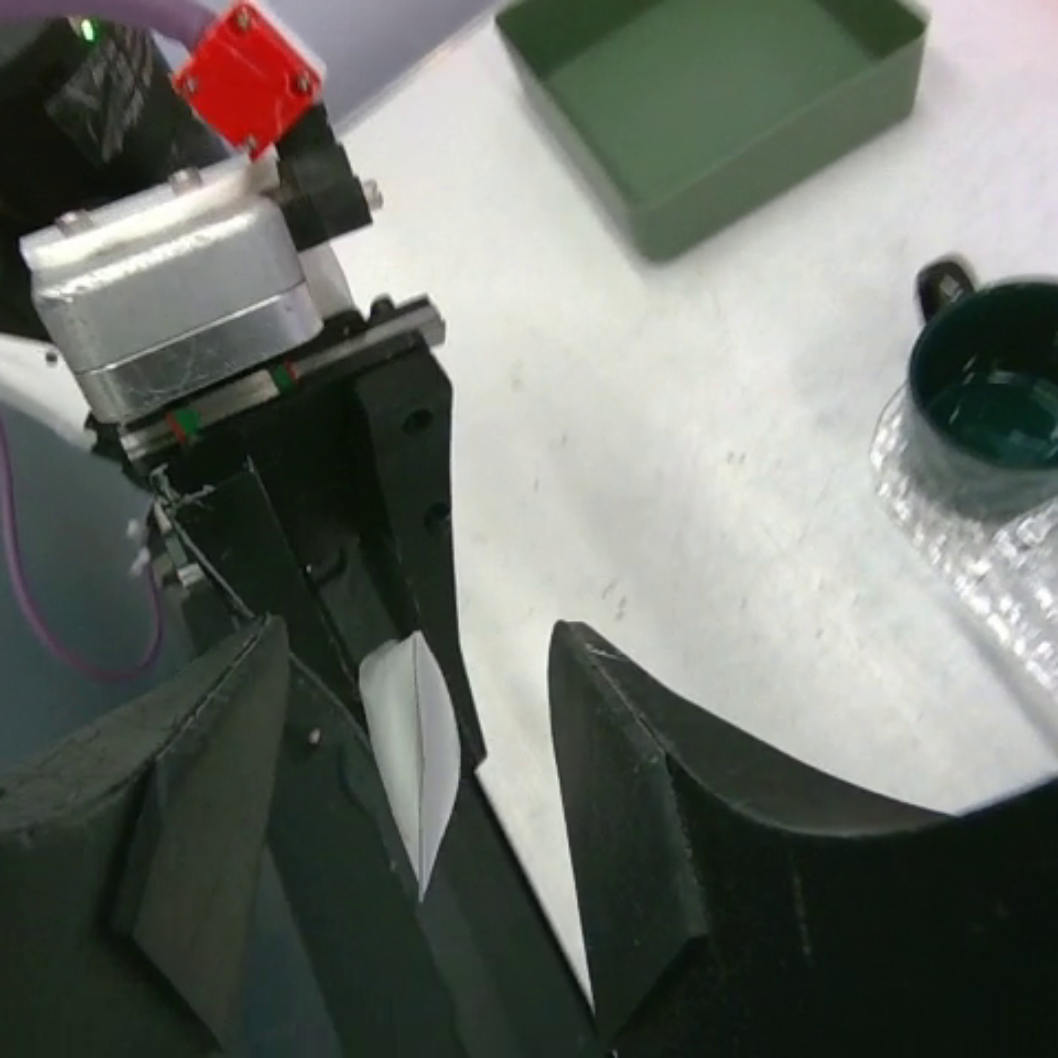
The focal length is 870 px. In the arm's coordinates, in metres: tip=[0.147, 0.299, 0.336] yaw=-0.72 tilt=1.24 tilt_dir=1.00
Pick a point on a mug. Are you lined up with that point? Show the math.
Mug: pixel (1026, 364)
Where the gripper would land, going straight down: (688, 764)
Gap right in the image ~ 0.179 m
Gap up in the image ~ 0.178 m
Image right, in the arm's axes = (cos(yaw), sin(yaw)) = (cos(-0.72), sin(-0.72)) = (0.752, -0.659)
Image up, in the arm's axes = (-sin(yaw), cos(yaw)) = (0.659, 0.752)
Move = gap right * image right + gap up * image up = 0.179 * (0.752, -0.659) + 0.178 * (0.659, 0.752) = (0.252, 0.016) m
Target = tip + move = (0.147, 0.299) + (0.252, 0.016) = (0.399, 0.315) m
Length of the move = sqrt(0.252**2 + 0.016**2) = 0.253 m
Lined up (within 0.02 m)? 0.253 >= 0.02, so no
